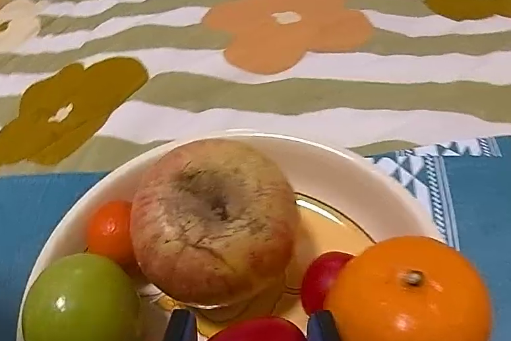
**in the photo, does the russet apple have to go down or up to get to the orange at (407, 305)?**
Down

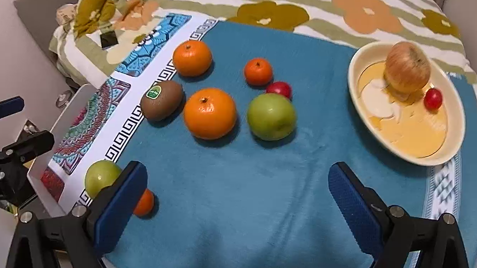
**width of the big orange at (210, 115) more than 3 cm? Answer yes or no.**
Yes

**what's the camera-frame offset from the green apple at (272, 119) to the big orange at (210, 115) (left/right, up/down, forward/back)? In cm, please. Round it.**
Left 6 cm, up 0 cm, forward 1 cm

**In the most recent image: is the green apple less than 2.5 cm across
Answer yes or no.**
No

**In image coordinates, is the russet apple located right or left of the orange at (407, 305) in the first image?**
Left

